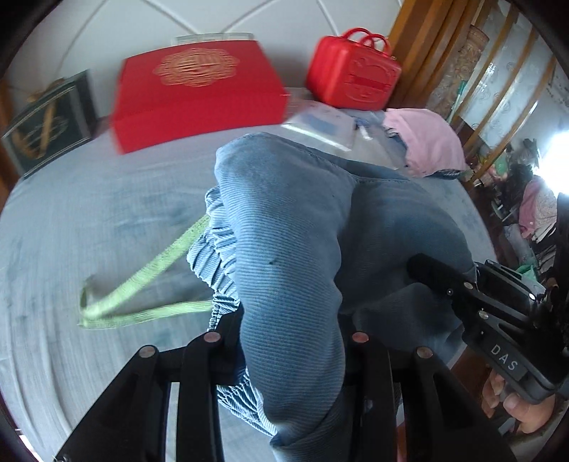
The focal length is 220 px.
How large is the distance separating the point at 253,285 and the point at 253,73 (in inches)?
20.63

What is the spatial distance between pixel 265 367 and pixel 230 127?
501mm

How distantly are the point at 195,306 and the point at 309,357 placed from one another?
0.691ft

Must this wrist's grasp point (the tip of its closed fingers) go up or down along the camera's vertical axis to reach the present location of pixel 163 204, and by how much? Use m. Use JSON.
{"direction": "up", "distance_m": 0.091}

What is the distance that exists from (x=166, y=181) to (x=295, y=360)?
37.1cm

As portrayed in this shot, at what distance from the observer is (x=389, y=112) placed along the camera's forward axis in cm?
53.3

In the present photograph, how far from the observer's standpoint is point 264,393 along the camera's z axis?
0.211 ft

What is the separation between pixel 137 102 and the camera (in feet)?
0.976

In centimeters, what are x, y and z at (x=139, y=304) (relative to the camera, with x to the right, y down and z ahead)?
(-18.8, 8.5, 23.2)

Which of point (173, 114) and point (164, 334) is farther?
point (173, 114)

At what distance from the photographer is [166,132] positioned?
37.7 centimetres

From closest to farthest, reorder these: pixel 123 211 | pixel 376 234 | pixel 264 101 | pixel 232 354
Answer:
pixel 232 354
pixel 376 234
pixel 123 211
pixel 264 101

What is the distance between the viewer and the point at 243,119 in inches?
17.53

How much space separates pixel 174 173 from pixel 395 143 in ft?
2.098

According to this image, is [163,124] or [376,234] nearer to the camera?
[376,234]

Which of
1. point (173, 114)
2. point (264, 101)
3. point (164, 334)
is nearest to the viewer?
point (164, 334)

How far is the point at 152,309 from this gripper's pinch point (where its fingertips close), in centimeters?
20.4

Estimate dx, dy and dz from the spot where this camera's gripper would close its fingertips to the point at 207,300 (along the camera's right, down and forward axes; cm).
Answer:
(-9.3, 4.1, 11.8)

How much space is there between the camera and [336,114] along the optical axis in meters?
0.572

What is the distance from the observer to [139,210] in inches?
11.72

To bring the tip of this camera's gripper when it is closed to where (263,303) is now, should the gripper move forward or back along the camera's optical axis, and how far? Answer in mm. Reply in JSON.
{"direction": "back", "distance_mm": 51}

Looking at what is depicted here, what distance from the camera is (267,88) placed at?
1.335 ft

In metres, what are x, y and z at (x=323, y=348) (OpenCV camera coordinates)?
(0.014, 0.039, 0.071)

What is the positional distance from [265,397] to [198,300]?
0.694ft

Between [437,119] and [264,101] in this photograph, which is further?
[437,119]

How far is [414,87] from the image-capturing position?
2.688ft

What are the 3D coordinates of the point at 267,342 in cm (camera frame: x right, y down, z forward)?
(-0.6, 3.7, 7.2)
